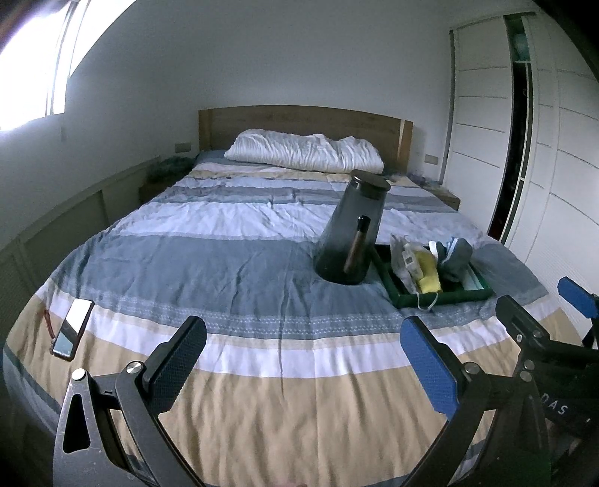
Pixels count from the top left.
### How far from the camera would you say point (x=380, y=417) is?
244 mm

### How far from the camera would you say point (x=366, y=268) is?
499 mm

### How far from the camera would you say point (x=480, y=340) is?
343 mm

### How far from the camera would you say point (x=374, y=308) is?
428 mm

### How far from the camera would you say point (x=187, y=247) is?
584 mm

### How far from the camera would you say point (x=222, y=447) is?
201 mm

